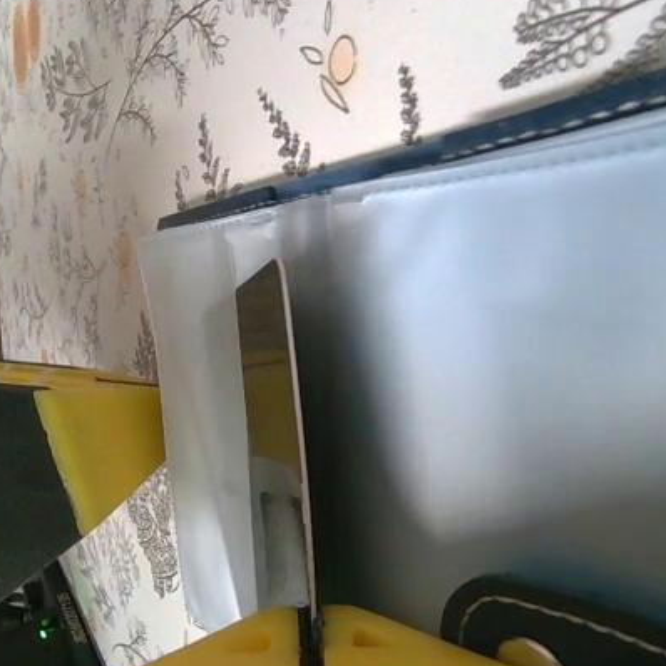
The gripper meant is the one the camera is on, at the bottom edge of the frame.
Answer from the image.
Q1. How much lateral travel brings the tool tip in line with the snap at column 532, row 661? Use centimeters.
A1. right by 2.5

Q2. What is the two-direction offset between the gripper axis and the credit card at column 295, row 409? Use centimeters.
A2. left by 0.2, up by 2.6

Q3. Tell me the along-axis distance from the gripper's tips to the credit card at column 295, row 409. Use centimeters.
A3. 2.0

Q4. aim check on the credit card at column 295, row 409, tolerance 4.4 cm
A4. Yes

